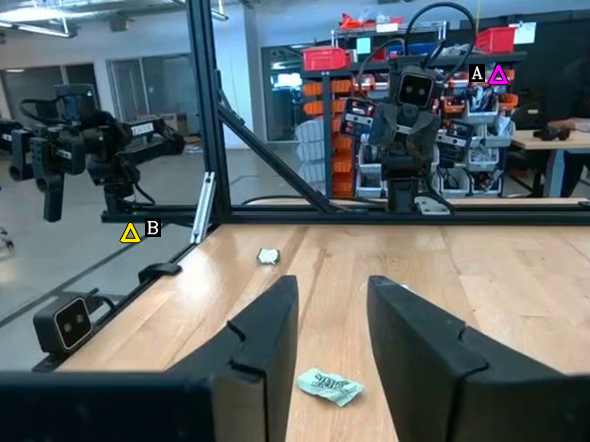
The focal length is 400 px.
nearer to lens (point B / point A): Point A
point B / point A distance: 9.2 feet
